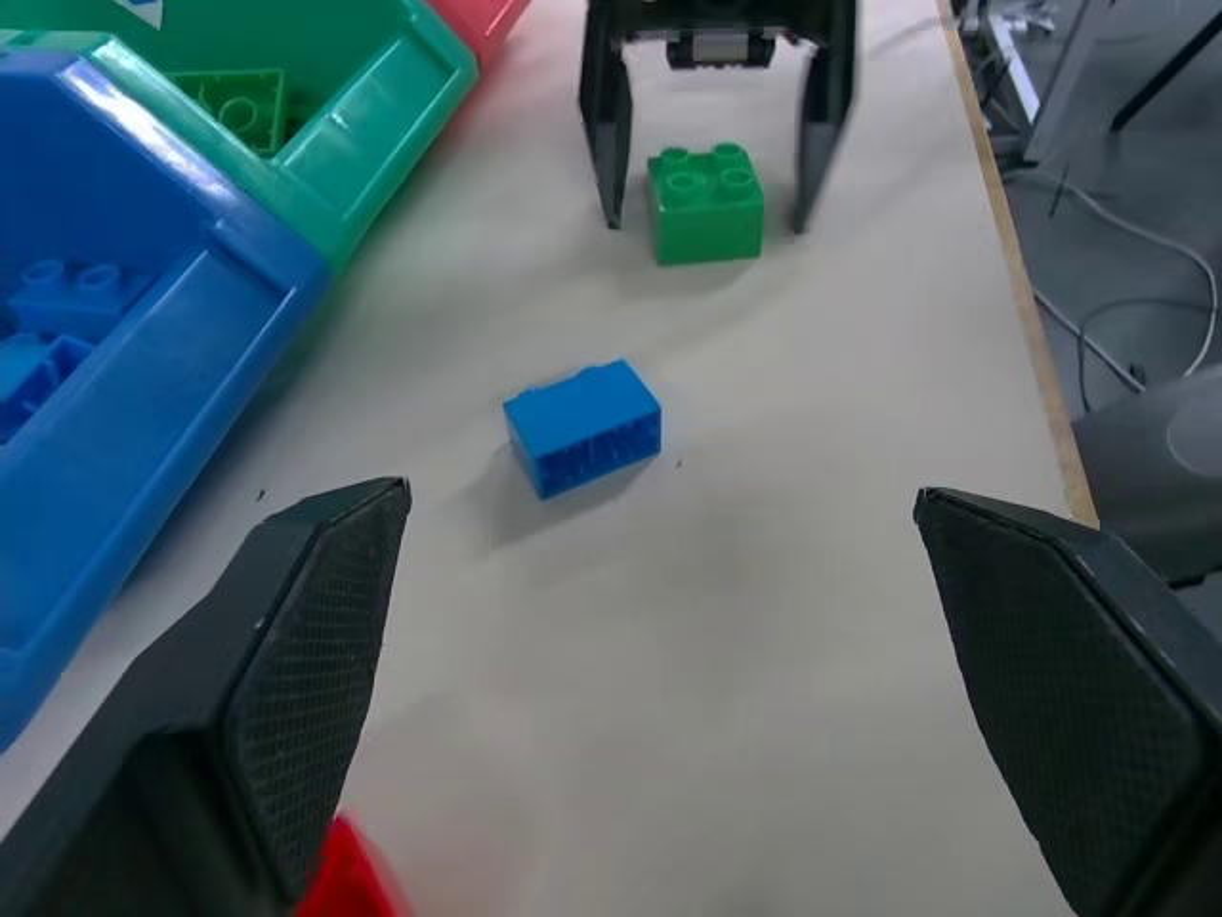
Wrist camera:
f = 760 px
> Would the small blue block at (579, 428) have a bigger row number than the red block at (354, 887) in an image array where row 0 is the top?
No
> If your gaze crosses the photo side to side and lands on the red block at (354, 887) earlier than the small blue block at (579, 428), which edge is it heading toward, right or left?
Right
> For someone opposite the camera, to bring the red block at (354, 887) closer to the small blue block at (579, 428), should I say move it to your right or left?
Left
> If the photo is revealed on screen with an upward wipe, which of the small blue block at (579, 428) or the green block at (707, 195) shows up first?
The small blue block
